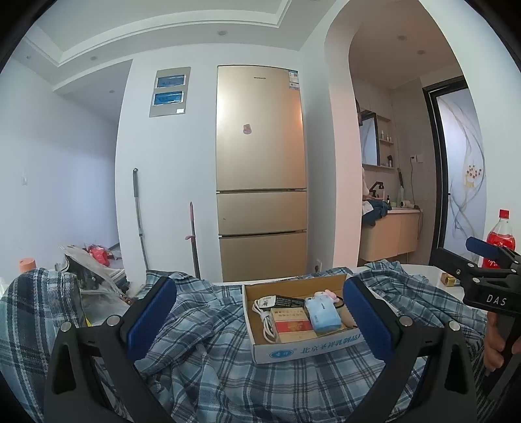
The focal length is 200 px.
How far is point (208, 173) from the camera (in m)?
1.538
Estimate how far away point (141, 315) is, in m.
0.070
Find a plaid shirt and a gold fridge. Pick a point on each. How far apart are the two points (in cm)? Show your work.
Plaid shirt: pixel (178, 372), depth ≈ 17.8 cm
Gold fridge: pixel (261, 165), depth ≈ 110.1 cm
Offset across the image ≈ 50.7 cm
Depth offset = 110.1 - 17.8 = 92.3 cm
Distance = √(offset across the image² + depth offset²) = √(50.7² + 92.3²) = 105.3 cm
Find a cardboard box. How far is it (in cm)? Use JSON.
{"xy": [264, 351], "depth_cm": 21.4}
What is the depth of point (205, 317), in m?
0.317
